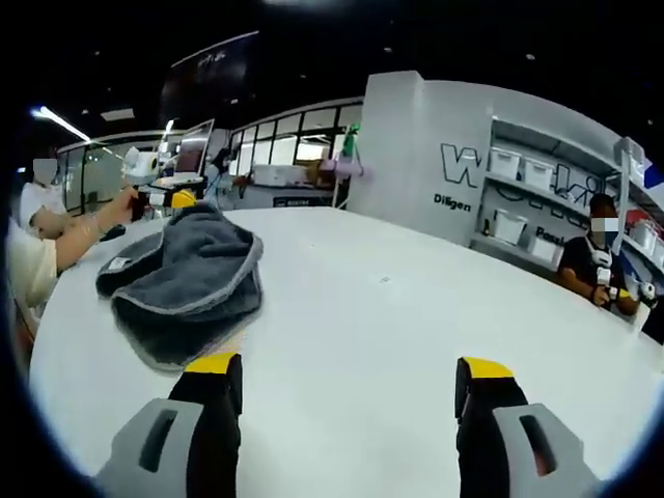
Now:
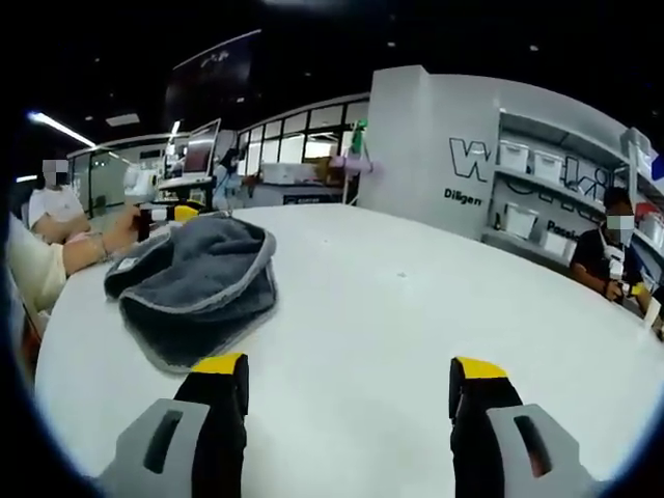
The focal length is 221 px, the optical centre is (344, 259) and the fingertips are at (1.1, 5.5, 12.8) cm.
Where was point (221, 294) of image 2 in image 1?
[209, 296]
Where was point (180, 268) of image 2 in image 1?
[170, 269]
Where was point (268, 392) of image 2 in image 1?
[260, 392]
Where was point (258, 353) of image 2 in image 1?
[247, 353]
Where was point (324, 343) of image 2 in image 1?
[309, 345]
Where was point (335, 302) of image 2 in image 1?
[320, 305]
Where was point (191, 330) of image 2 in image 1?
[180, 329]
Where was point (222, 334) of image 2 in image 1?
[210, 333]
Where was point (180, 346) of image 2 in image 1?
[169, 344]
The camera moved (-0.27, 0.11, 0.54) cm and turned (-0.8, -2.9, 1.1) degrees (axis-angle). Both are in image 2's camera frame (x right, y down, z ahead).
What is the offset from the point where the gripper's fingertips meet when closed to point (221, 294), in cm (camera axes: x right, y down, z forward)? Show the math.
In image 1: (209, 296)
Lens distortion: too large to triangulate
Depth ~ 14.5 cm
Right of the camera ~ -9.3 cm
Down from the camera ~ 2.6 cm
From the fingertips = (right, down, depth) - fingertips = (-9.3, 2.6, 14.5) - (1.1, 5.5, 12.8) = (-10.4, -2.9, 1.7) cm
Between the fingers? no
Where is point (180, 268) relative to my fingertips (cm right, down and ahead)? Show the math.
In image 1: (170, 269)
Lens distortion: too large to triangulate
Depth ~ 20.5 cm
Right of the camera ~ -19.3 cm
Down from the camera ~ 1.0 cm
From the fingertips = (right, down, depth) - fingertips = (-19.3, 1.0, 20.5) - (1.1, 5.5, 12.8) = (-20.4, -4.5, 7.7) cm
Between the fingers? no
